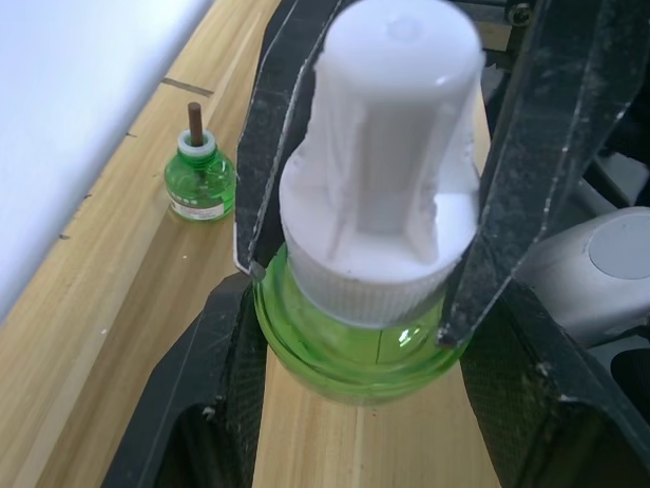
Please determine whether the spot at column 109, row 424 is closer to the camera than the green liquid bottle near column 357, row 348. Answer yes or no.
No
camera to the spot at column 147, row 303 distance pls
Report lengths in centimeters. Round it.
25
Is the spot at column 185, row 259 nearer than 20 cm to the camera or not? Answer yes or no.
No
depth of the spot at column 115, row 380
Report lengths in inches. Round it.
9
